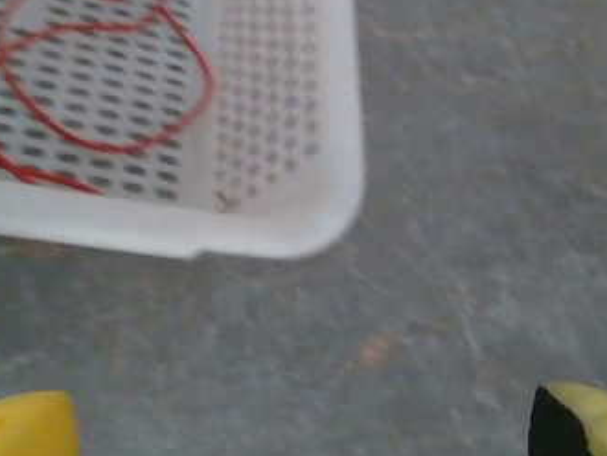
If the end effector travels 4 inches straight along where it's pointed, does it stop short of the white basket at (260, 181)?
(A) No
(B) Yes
(B)
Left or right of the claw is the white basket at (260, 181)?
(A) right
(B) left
(B)
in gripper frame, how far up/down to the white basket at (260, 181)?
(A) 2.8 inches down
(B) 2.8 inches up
(A)
